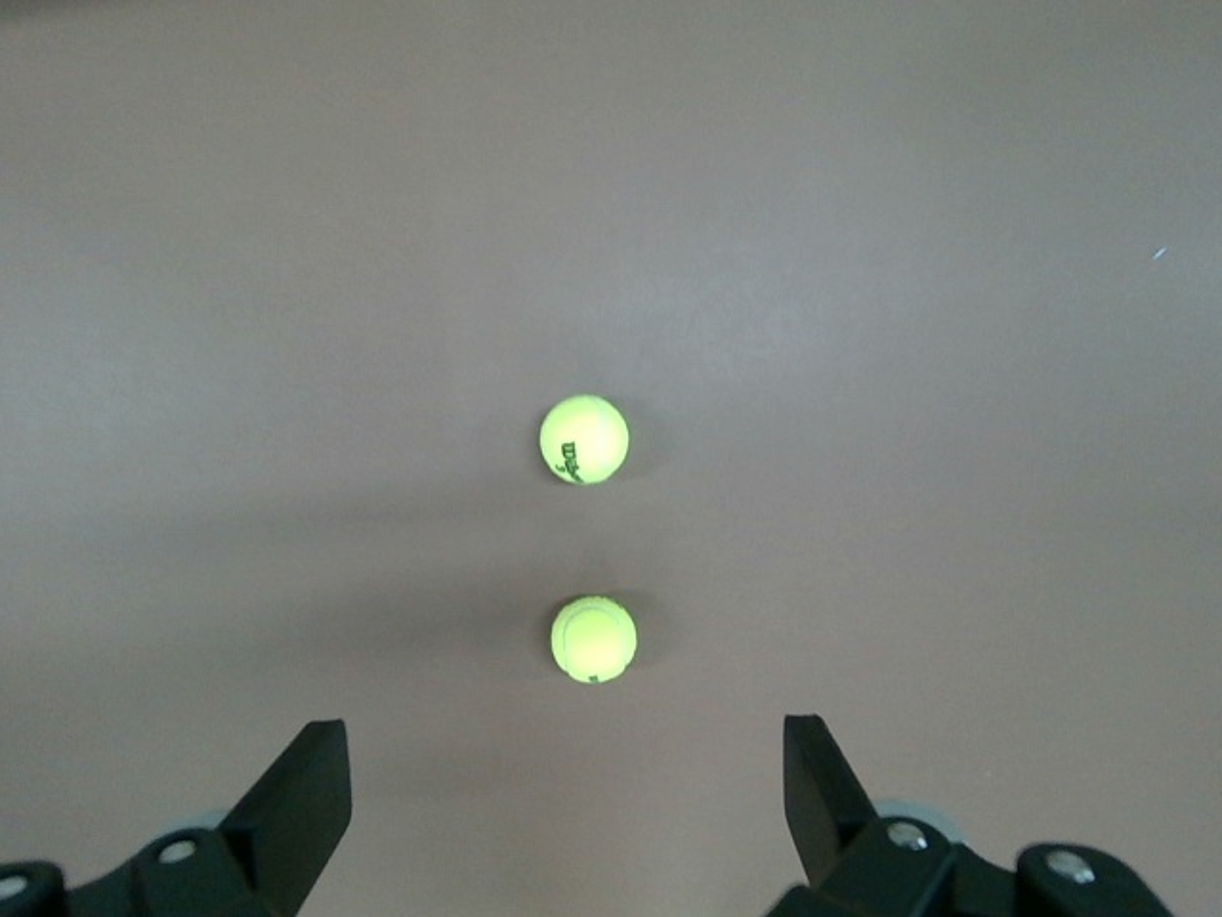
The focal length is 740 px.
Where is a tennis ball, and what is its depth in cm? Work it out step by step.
Pixel: (583, 438)
Opposite edges: (541, 440), (629, 440)
Span in pixels = 629 − 541 = 88 px
Physical span ≈ 6.6 cm
Distance from the camera = focal length × physical span / span in pixels = 740 × 6.6 / 88 = 55.5 cm
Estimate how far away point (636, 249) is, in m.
0.588
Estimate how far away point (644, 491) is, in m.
0.607
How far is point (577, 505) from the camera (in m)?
0.607
